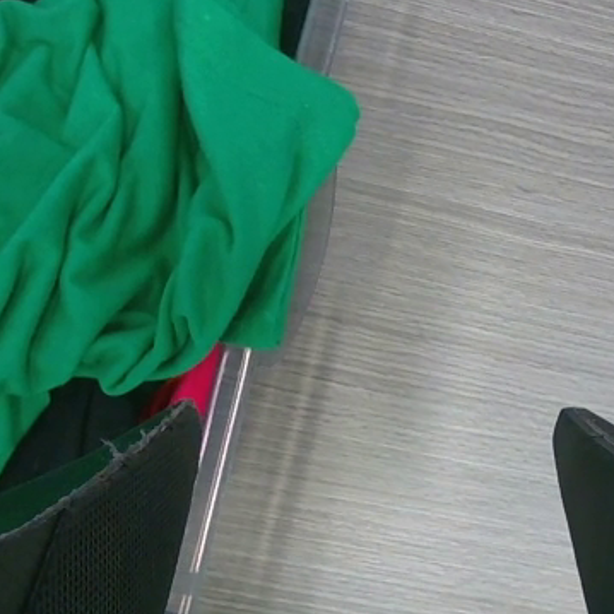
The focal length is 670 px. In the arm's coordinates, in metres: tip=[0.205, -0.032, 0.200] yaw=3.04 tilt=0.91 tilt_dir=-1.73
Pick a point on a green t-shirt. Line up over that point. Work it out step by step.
Green t-shirt: at (38, 218)
Spot straight below the gripper: (359, 389)
Gap right in the image ≈ -0.110 m
Gap up in the image ≈ 0.061 m
Image right, in the arm's axes = (cos(yaw), sin(yaw)) = (cos(3.04), sin(3.04)) = (-0.995, 0.101)
Image up, in the arm's axes = (-sin(yaw), cos(yaw)) = (-0.101, -0.995)
Move = gap right × image right + gap up × image up = -0.110 × (-0.995, 0.101) + 0.061 × (-0.101, -0.995) = (0.103, -0.072) m
Goal = tip + move = (0.205, -0.032) + (0.103, -0.072) = (0.308, -0.104) m
Length of the move = √(0.103² + (-0.072)²) = 0.126 m
Already lined up (within 0.02 m)? 0.126 ≥ 0.02, so no
